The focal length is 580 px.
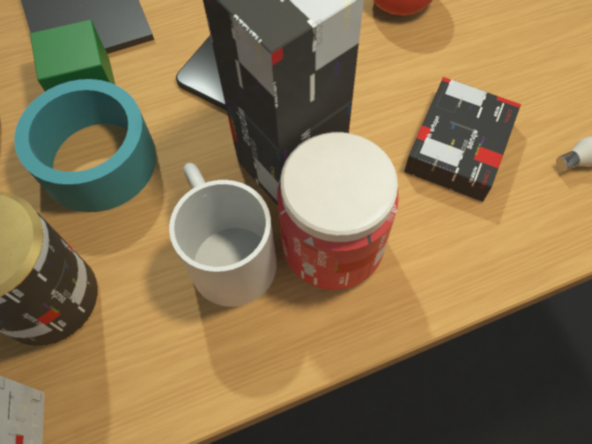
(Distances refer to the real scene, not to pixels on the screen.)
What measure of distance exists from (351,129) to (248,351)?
8.35 inches

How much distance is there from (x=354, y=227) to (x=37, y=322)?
21.9 cm

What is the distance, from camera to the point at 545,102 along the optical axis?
0.524 m

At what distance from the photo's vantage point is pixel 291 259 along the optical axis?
43.4 centimetres

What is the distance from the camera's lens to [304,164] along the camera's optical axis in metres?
0.379

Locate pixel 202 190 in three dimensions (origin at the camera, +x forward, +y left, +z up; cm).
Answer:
(40.7, 6.5, 2.2)

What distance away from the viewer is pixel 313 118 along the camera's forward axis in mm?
390

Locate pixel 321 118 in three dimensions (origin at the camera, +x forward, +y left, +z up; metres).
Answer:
(0.398, -0.018, 0.071)

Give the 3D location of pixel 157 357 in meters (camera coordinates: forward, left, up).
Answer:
(0.434, 0.102, -0.099)

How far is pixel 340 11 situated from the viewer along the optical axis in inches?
12.53

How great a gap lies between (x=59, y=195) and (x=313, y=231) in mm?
220

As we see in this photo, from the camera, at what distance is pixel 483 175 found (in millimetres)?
461

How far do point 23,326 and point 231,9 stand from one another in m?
0.244

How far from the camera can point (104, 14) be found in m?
0.566

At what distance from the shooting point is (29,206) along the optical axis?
0.368 m

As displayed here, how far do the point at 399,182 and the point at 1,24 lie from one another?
410mm

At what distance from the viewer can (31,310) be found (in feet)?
1.238

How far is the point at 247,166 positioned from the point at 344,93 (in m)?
0.123
